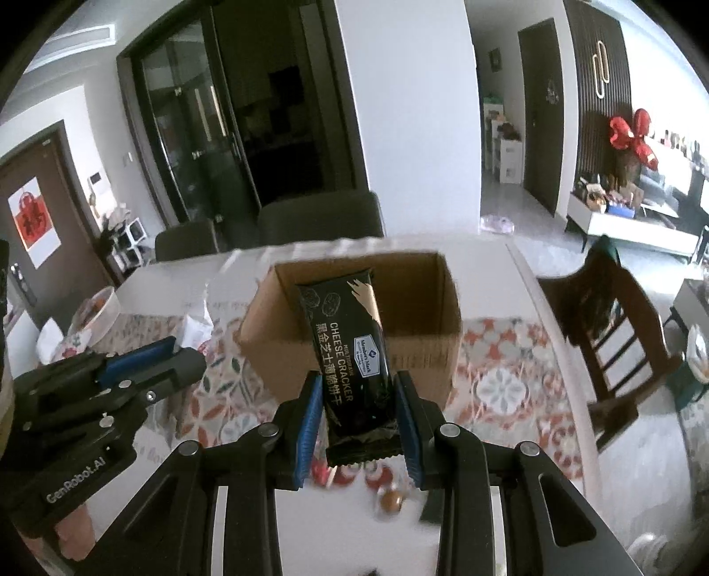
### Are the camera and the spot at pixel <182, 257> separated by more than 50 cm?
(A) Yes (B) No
(A)

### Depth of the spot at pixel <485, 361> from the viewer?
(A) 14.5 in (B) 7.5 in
(A)

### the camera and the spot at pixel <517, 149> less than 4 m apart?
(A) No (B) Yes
(B)

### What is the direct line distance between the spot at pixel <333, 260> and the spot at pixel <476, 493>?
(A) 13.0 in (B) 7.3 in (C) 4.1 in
(A)

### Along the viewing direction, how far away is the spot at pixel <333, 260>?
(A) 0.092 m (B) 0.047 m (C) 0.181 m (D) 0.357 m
(D)

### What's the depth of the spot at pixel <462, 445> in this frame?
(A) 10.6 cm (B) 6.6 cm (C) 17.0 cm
(B)

